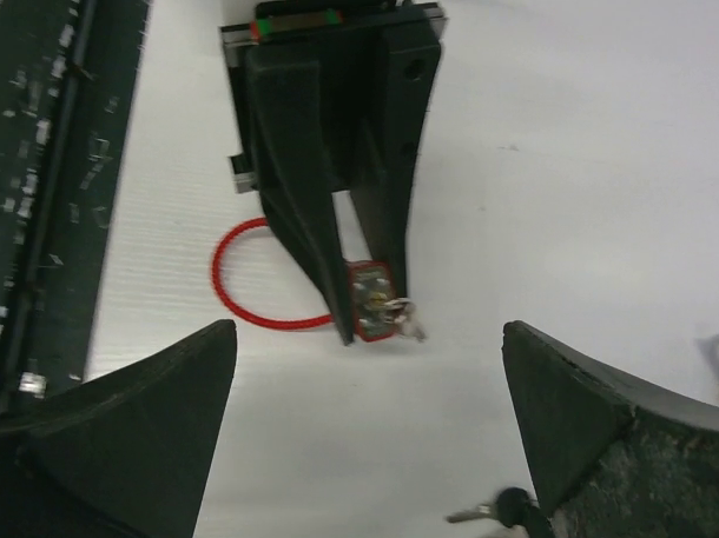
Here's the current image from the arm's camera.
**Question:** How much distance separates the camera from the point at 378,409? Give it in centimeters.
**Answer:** It's about 27 cm away.

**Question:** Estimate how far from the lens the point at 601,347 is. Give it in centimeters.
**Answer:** 32 cm.

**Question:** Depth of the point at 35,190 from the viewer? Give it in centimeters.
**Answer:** I'd say 27 cm.

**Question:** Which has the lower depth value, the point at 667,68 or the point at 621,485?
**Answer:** The point at 621,485 is nearer.

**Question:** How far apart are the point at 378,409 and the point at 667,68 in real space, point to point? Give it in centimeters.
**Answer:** I get 40 cm.

